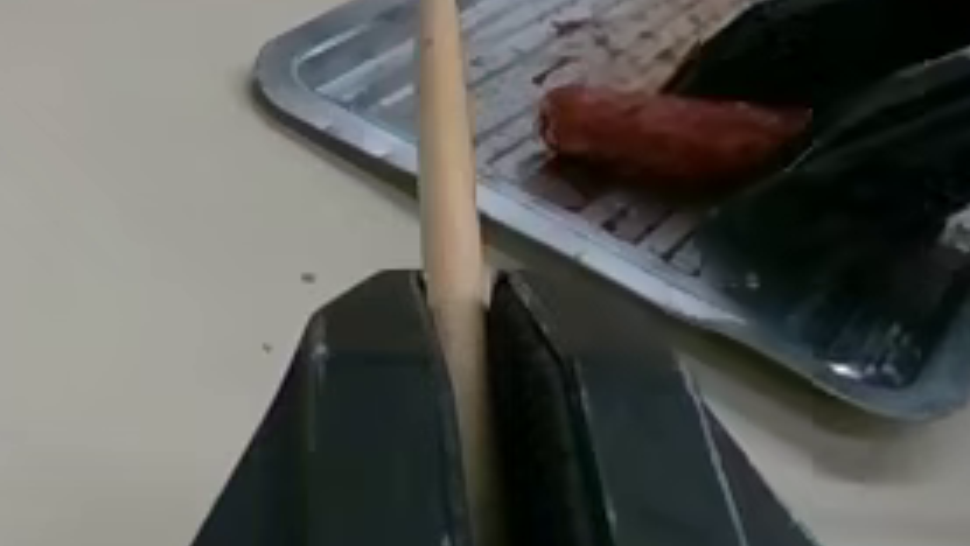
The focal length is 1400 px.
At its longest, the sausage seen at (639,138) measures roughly 4.6 centimetres.
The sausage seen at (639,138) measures 1.7 centimetres across.
